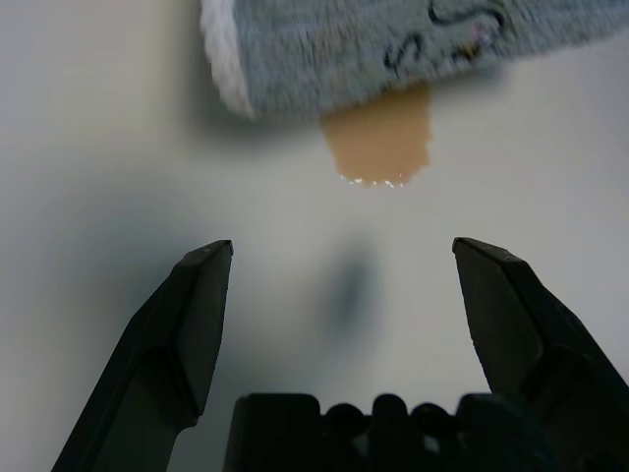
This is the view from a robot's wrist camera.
Q1. Estimate the camera's range to the point at column 503, row 235. In mm, please. No need to be exact. Answer in JSON.
A1. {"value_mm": 193}

Q2. Let me know the depth of the point at column 319, row 379. In mm, please. No need to be exact. Answer in JSON.
A2. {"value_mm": 162}

Q3. Could you check which is nearer to the camera, the point at column 185, row 304 or the point at column 21, row 26? Answer in JSON.
A3. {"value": "point at column 185, row 304"}

Q4. Distance from the point at column 319, row 379 to the point at column 503, row 235, in mm? No need to be exact. Answer in JSON.
A4. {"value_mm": 115}

Q5. Say the depth of the point at column 172, row 197. In mm, please. No need to be exact. Answer in JSON.
A5. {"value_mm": 166}

